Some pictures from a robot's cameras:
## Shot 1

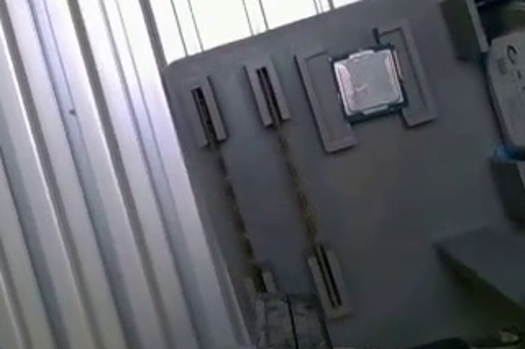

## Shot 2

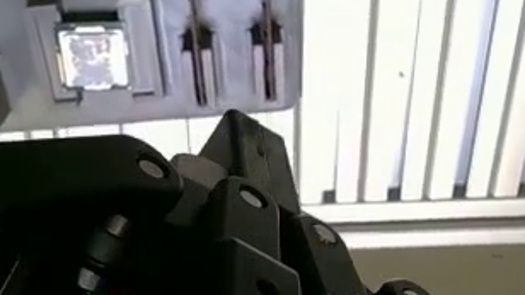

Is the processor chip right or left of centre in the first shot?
right
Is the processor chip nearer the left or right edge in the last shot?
left
